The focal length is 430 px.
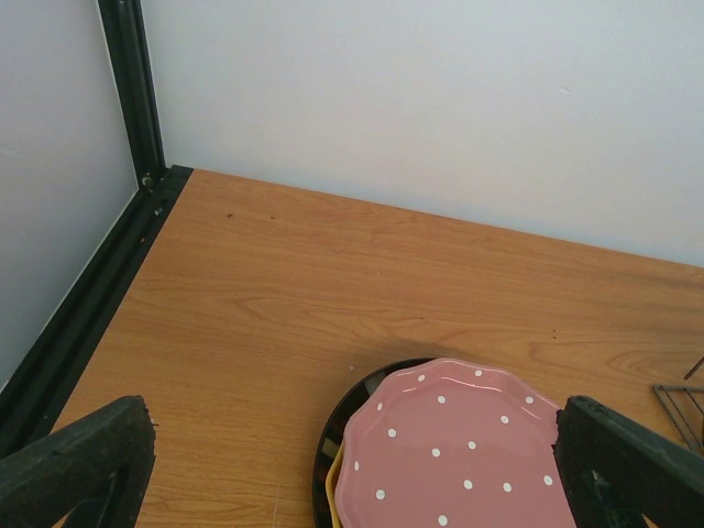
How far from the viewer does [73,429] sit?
0.074m

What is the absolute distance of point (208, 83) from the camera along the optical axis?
0.493 meters

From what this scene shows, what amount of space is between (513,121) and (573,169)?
0.110 m

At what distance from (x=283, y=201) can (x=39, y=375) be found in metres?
0.311

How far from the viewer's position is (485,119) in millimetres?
496

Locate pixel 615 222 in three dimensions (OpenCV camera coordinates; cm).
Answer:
(36.7, -5.8, 58.7)

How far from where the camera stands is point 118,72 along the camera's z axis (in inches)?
18.51

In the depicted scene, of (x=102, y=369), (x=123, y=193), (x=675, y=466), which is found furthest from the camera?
(x=123, y=193)

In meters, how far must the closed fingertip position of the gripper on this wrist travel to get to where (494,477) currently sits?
0.269

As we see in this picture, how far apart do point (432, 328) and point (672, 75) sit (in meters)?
0.365

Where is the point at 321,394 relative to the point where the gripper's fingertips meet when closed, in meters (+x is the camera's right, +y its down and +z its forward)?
(-0.025, 0.080, 0.288)

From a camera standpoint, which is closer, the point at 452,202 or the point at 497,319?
the point at 497,319

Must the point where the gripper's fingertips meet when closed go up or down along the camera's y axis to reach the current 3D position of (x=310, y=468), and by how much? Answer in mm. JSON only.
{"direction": "down", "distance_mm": 126}

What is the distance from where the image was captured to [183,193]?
0.523m

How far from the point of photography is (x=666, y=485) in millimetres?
62

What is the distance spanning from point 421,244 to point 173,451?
0.354 m

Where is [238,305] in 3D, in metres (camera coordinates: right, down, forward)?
(-0.110, 0.040, 0.429)

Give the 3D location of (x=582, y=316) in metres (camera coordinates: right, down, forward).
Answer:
(0.279, 0.061, 0.509)

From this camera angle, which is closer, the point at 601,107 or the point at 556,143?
the point at 601,107

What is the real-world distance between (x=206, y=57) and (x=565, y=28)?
37.7 centimetres

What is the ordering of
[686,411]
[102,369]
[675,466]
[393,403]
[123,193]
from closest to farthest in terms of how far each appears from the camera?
[675,466] < [393,403] < [102,369] < [686,411] < [123,193]

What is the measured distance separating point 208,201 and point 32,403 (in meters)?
0.272

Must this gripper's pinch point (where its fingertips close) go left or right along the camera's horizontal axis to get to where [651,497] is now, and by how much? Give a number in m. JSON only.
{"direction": "right", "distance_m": 0.045}

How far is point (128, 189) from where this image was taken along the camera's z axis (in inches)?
21.67

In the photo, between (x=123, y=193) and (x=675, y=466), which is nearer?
(x=675, y=466)

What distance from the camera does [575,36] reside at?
42.6 centimetres

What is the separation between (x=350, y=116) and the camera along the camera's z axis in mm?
507
